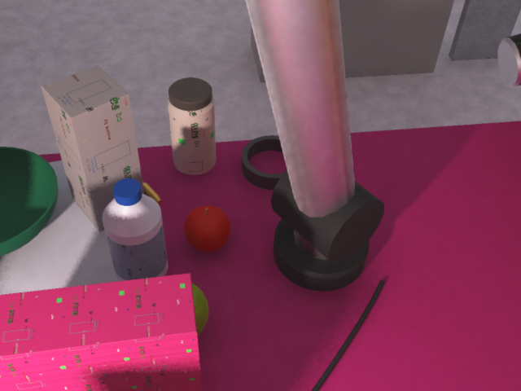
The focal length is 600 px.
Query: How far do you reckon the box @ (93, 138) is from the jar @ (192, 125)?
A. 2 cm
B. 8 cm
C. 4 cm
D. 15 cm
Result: D
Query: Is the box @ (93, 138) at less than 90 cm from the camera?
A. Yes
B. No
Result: A
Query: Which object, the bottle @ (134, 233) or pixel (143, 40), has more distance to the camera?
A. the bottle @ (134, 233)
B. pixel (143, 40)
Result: B
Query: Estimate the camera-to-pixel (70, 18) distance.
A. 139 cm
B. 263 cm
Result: B
